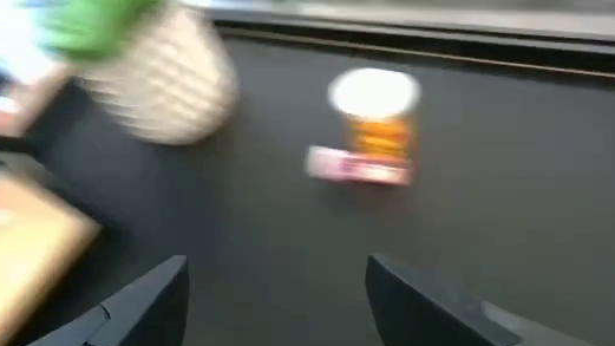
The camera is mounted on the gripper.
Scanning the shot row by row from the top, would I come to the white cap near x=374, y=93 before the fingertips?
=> Yes.
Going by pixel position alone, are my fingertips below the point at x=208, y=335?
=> No.
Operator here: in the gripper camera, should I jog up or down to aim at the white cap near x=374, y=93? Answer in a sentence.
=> Seen from the hand camera, aiming at the white cap near x=374, y=93 calls for a shift up.
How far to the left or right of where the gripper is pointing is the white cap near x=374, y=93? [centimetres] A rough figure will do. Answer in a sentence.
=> The sideways correction needed to align the end effector with the white cap near x=374, y=93 is 8 centimetres right.
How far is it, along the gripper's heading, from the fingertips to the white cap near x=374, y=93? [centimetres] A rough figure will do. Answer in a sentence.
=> Projected onto the approach axis, the distance from the fingertips to the white cap near x=374, y=93 comes to 21 centimetres.
